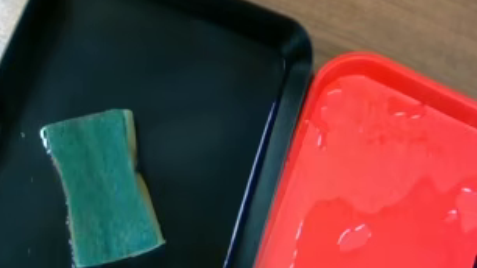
The true width of the sponge is 5 centimeters.
Comparing the sponge with the tray near <133, 39>, the nearer to the camera is the sponge.
Taking depth into account, the tray near <133, 39> and the sponge near <88, 141> are 9 centimeters apart.
The estimate for the length of the sponge is 9 centimeters.
